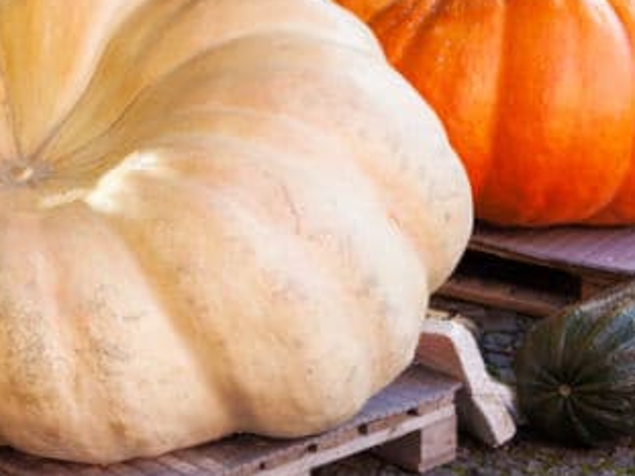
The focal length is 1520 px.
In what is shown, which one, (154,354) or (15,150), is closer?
(154,354)

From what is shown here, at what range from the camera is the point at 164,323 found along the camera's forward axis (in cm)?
291

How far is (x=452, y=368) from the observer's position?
3555 mm

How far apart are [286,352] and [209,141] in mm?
458

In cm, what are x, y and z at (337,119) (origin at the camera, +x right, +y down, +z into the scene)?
(4, -24, 314)

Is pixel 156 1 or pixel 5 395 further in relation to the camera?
pixel 156 1

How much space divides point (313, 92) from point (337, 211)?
285 millimetres

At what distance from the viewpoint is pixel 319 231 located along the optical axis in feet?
9.79

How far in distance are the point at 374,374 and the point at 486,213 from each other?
1267 millimetres

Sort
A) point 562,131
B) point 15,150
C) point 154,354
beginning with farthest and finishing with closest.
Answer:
point 562,131
point 15,150
point 154,354

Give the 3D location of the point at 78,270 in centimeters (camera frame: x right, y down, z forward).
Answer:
(-45, 6, 288)

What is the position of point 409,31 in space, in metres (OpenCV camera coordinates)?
(0.26, -0.57, 4.22)

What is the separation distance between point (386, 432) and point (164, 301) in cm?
67

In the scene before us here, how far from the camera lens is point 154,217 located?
2930mm

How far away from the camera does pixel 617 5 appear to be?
4185 millimetres

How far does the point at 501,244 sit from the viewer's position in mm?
4293

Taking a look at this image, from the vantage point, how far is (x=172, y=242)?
290 centimetres

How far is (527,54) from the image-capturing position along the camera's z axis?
4099mm

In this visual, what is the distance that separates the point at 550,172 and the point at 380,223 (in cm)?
115

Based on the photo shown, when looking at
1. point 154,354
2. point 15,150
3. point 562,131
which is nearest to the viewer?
point 154,354

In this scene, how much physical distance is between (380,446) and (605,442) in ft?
1.75

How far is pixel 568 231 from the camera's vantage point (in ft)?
14.4

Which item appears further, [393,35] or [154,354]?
[393,35]
